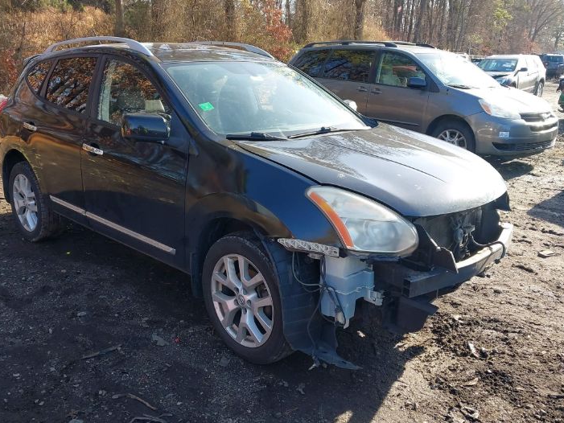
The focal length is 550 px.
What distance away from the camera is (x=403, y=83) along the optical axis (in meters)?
9.23

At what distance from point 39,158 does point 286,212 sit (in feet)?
9.88

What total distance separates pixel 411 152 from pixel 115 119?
2.22 m

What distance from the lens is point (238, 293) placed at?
333cm

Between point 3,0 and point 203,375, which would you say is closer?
point 203,375

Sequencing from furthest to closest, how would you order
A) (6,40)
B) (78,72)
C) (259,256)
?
(6,40)
(78,72)
(259,256)

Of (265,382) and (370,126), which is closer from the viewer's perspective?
(265,382)

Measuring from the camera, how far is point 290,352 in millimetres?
3205

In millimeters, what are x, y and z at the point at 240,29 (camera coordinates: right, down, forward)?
(-1383, -6120, 18342)

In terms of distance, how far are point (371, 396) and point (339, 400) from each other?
0.19 metres

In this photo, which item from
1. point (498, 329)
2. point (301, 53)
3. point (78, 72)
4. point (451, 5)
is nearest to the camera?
point (498, 329)

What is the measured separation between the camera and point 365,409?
301 centimetres

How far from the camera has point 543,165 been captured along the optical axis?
961 centimetres

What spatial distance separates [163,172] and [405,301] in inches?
71.6

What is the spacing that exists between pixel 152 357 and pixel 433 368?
1.76 meters

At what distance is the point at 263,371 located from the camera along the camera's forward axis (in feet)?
10.9

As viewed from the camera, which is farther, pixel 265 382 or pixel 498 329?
pixel 498 329

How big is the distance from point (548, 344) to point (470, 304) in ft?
2.18

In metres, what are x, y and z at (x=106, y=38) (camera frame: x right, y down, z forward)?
(-1.50, -1.49, 4.63)

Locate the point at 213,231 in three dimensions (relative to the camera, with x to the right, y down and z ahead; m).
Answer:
(-0.44, 0.13, 3.50)

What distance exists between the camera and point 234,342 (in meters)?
3.41

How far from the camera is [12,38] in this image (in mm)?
14643

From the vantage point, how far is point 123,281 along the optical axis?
4.49 m
